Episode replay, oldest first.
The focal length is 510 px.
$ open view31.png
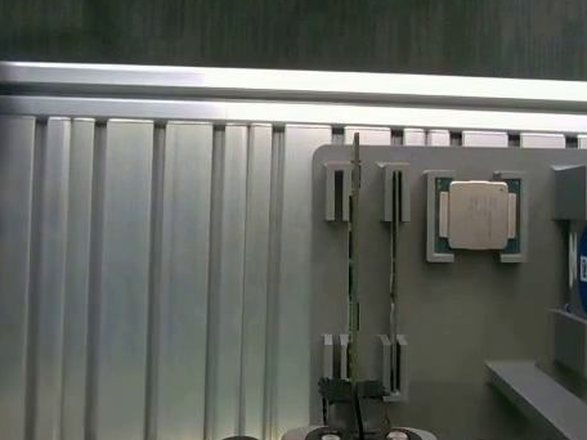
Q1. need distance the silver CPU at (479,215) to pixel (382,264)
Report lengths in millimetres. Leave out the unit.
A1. 69

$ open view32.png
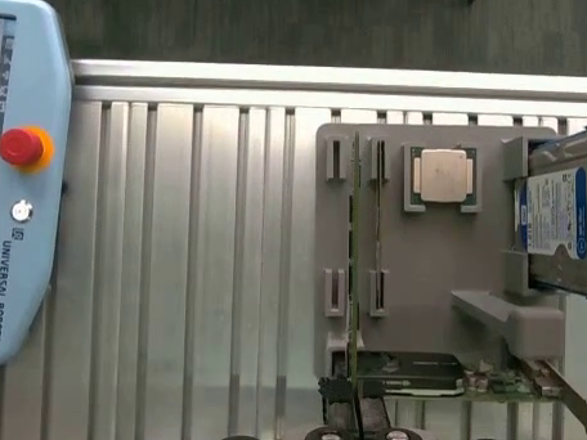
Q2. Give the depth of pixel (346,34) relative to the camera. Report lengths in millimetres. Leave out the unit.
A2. 1269

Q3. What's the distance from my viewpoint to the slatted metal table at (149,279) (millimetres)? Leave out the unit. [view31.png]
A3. 344

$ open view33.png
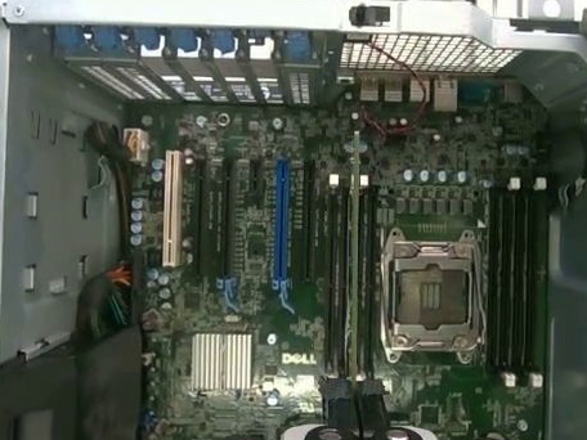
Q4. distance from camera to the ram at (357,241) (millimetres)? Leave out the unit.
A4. 380

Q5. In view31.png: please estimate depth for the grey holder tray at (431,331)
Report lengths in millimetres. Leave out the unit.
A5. 327

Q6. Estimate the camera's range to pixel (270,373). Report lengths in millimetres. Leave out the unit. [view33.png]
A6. 393

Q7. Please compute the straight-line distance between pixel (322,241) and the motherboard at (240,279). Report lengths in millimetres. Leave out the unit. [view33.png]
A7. 70

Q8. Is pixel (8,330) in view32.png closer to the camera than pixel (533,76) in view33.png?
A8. No

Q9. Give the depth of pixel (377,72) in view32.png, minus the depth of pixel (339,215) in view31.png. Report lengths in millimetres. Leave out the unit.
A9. 113

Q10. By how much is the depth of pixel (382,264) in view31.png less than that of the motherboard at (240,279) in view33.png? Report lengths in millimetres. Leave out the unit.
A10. 66

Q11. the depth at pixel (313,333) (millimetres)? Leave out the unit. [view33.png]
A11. 392

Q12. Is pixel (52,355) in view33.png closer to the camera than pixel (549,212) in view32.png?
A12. Yes

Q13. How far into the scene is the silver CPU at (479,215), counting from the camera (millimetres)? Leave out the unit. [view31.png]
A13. 313

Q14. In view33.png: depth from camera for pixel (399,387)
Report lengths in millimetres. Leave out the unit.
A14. 389

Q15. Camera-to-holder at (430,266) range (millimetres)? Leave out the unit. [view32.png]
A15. 422

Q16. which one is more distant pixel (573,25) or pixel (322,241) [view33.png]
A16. pixel (322,241)

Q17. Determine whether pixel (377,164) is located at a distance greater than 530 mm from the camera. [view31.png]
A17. No

